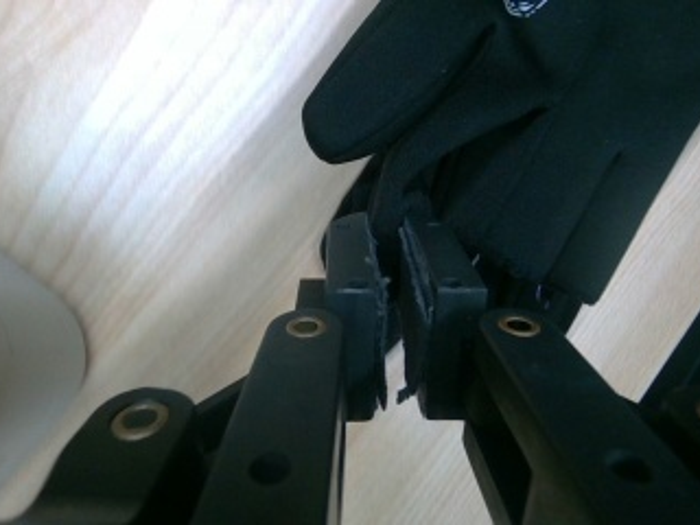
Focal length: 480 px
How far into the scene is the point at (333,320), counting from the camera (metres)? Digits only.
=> 0.080
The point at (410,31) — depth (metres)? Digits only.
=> 0.102
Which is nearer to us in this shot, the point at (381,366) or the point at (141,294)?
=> point at (381,366)
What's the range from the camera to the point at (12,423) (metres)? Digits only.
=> 0.115
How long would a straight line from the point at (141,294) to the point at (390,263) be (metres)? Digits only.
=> 0.102
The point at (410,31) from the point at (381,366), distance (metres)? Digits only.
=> 0.071
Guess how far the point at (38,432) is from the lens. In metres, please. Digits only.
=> 0.142
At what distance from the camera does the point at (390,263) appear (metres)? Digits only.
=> 0.116
